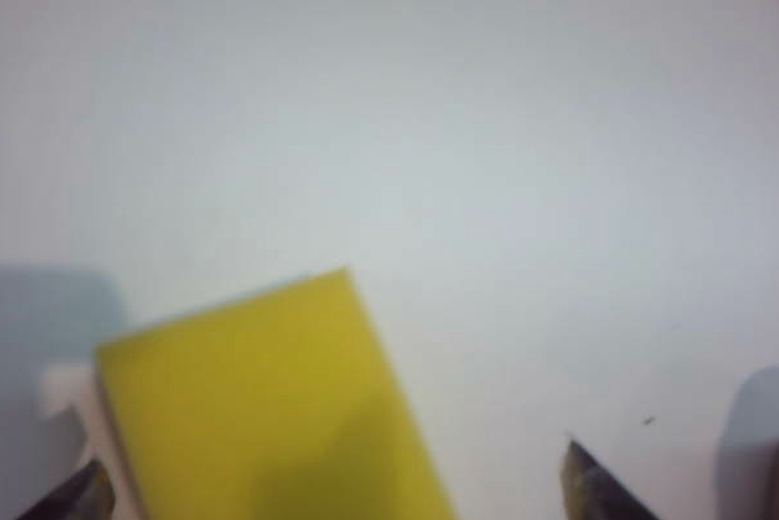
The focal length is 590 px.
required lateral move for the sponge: left
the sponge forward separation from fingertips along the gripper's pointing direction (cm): 4.5
